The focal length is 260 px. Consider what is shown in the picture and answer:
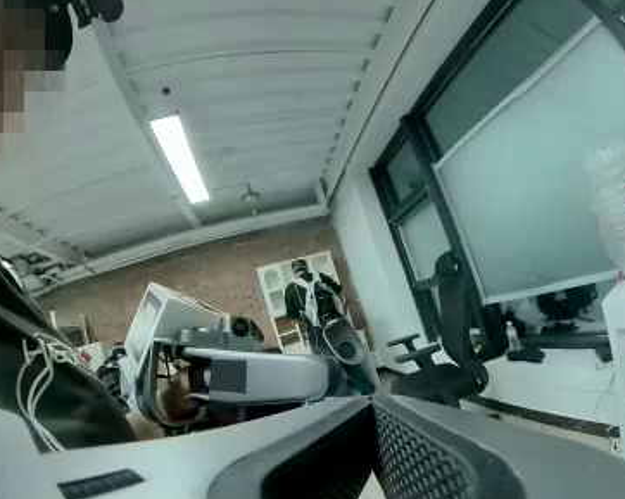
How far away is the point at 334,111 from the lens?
2473 mm

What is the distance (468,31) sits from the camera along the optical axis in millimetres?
1302

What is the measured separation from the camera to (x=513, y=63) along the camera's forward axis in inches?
43.99

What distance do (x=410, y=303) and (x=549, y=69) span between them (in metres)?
2.486

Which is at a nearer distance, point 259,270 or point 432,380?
point 432,380

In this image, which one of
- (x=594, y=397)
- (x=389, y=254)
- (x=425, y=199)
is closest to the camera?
(x=594, y=397)

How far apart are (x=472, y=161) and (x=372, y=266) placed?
176.2 cm

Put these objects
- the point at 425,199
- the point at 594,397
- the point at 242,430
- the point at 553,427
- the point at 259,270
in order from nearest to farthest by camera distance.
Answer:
1. the point at 242,430
2. the point at 594,397
3. the point at 553,427
4. the point at 425,199
5. the point at 259,270

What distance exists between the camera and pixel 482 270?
1772 mm

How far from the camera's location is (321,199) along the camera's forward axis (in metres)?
3.908

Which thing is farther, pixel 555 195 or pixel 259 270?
pixel 259 270

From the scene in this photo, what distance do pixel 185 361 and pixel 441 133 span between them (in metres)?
2.412

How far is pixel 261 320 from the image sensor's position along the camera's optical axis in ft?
11.446

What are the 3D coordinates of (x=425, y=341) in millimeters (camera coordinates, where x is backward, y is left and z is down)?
(-2587, -1226, 1025)

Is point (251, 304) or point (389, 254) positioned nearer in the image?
point (389, 254)

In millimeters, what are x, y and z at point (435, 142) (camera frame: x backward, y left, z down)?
(-2072, -1062, -985)

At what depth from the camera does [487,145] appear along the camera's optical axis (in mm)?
1473

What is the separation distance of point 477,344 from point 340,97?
2.528m

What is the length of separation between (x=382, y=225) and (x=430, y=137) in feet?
3.924

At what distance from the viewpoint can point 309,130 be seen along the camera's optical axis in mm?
2676

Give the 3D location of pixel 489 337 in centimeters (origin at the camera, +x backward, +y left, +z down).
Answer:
(-168.6, -138.5, 70.7)

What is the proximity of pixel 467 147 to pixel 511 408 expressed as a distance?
6.346 feet

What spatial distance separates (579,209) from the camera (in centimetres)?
93.2
